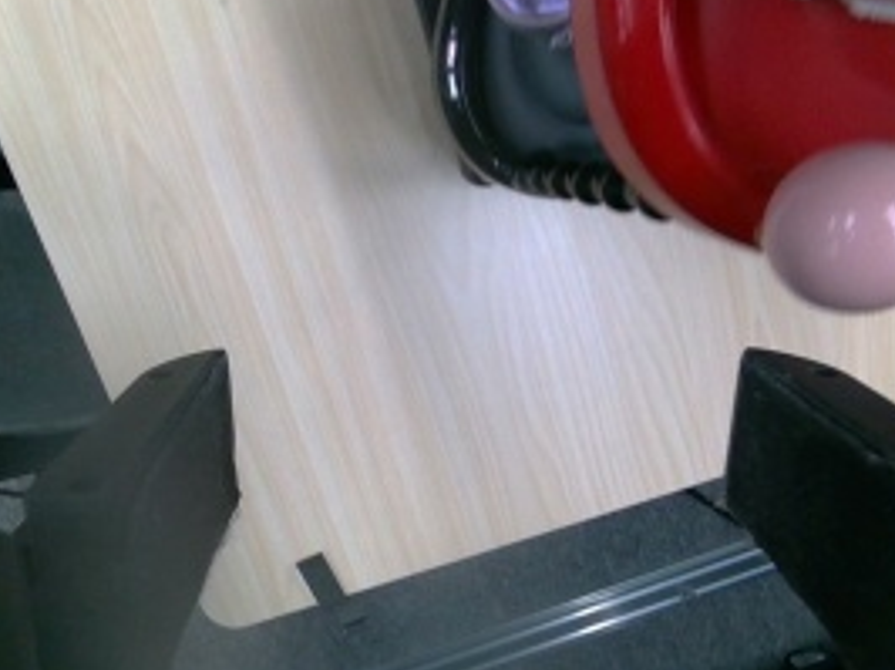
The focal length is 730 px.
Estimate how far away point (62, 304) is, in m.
0.53
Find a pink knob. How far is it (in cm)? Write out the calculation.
Location: (863, 227)
Edges: (861, 143), (861, 311)
Apparent size = 311 − 143 = 168 px
True size ≈ 3.1 cm
Distance = focal length × true size ÷ apparent size = 730 × 3.1 ÷ 168 = 13.5 cm
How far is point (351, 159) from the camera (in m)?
0.45
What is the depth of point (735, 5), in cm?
15.1
